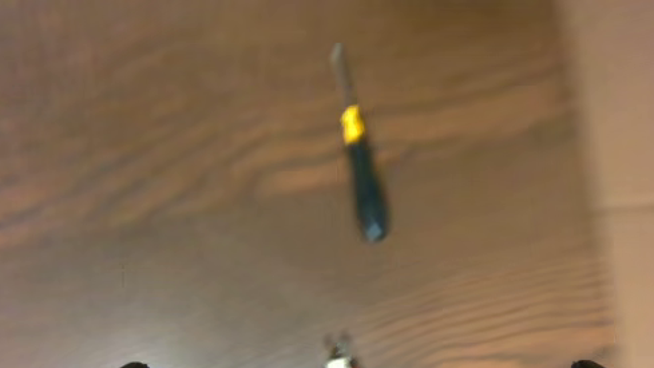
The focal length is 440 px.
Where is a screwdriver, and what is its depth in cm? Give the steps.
Pixel: (371, 202)
Edges: (343, 46), (377, 241)
Apparent size = sqrt((377 - 343)^2 + (241 - 46)^2) = 198 px
Physical size: about 15.2 cm
Depth = focal length * physical size / apparent size = 440 * 15.2 / 198 = 33.8 cm
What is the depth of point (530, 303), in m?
0.36
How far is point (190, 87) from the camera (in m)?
0.32
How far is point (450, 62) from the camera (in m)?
0.34
